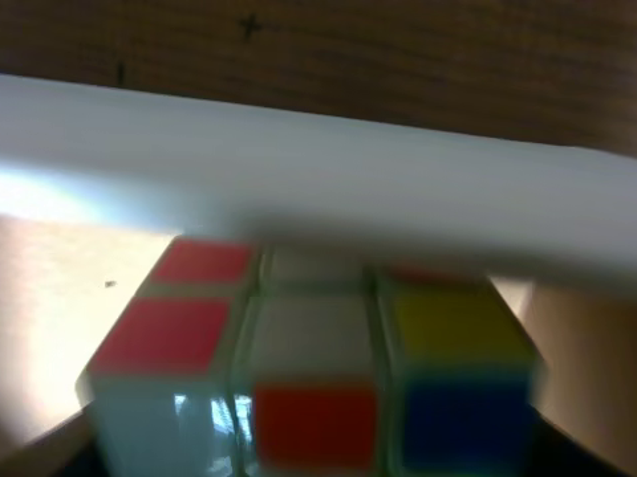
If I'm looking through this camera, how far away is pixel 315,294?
2.8 inches.
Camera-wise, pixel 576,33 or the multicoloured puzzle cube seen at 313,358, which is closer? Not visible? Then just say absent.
The multicoloured puzzle cube seen at 313,358.
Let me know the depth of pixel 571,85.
4.4 inches.
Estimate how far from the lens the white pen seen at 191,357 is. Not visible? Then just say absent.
absent
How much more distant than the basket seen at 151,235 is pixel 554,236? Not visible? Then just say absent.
absent
